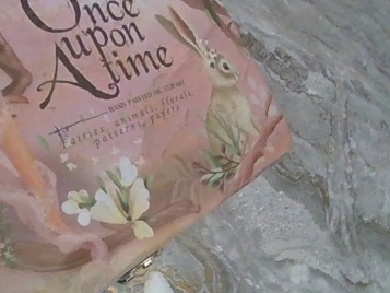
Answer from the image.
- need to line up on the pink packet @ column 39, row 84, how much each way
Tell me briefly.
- Shift it 5.2 cm to the left and 1.5 cm up.
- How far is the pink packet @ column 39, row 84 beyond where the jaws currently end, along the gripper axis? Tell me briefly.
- 8.4 cm more.
